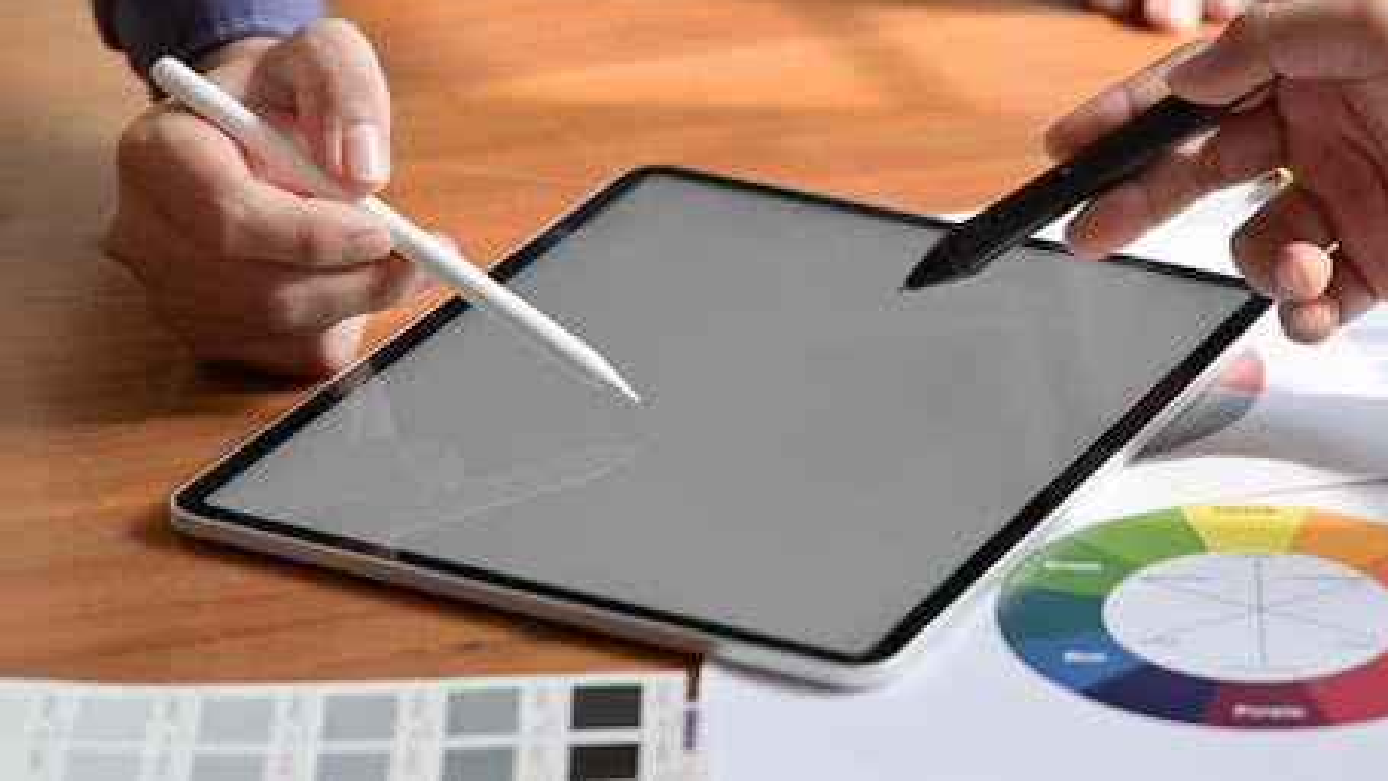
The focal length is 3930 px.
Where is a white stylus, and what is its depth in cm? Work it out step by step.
Pixel: (398, 224)
Edge pixels: (154, 65), (636, 395)
Apparent size = √((636 − 154)² + (395 − 65)²) = 584 px
Physical size ≈ 16.3 cm
Distance = focal length × physical size ÷ apparent size = 3930 × 16.3 ÷ 584 = 109.7 cm
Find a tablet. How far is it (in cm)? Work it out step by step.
Pixel: (739, 425)
Edge pixels: (172, 507), (1261, 315)
Apparent size = √((1261 − 172)² + (507 − 315)²) = 1106 px
Physical size ≈ 30.6 cm
Distance = focal length × physical size ÷ apparent size = 3930 × 30.6 ÷ 1106 = 108.7 cm
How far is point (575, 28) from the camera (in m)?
1.399
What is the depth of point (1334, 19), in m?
1.090
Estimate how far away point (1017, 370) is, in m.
1.112
